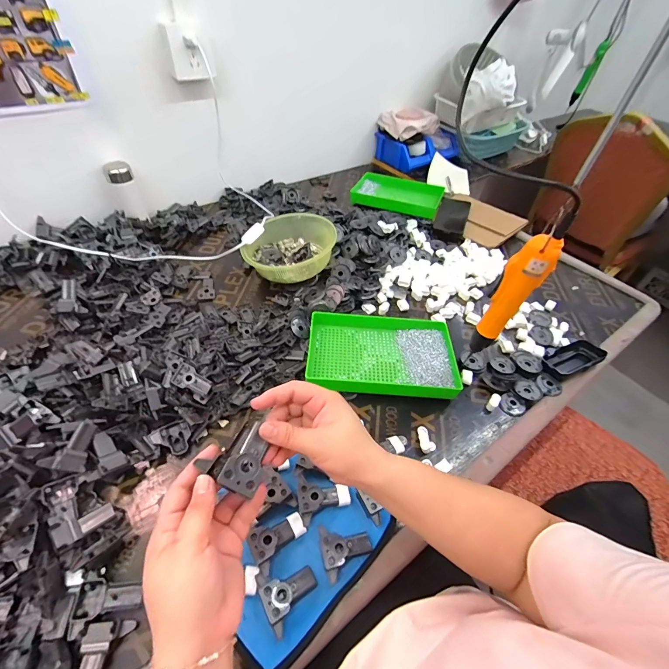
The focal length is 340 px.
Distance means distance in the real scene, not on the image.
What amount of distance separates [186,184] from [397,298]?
2.022ft

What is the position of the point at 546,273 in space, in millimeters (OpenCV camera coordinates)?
(248, -71, 397)

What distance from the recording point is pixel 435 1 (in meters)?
1.002

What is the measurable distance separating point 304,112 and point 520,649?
1.682 m

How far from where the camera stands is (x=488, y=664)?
23.8cm

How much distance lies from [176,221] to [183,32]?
35.8 centimetres

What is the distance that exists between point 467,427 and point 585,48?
1.652 m

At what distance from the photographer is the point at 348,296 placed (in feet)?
2.219

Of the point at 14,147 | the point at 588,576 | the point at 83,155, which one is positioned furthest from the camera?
the point at 83,155

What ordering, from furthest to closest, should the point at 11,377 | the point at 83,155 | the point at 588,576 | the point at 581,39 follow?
the point at 581,39 > the point at 83,155 > the point at 11,377 > the point at 588,576

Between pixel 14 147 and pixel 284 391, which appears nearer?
pixel 284 391

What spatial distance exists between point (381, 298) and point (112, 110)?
66.9cm

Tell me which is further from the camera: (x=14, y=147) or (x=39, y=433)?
(x=14, y=147)

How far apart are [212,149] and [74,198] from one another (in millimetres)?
332

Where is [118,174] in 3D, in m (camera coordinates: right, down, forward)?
(-0.471, -0.348, 0.738)

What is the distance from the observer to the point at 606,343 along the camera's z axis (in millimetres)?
654

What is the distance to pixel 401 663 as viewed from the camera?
0.913ft

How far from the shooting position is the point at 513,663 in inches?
9.06

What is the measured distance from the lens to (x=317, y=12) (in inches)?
47.23

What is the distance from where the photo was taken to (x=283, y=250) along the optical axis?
0.744m

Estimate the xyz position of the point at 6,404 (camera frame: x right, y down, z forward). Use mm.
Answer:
(-410, 88, 424)

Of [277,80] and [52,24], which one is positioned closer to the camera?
[52,24]

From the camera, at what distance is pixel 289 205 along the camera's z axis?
94.3 cm
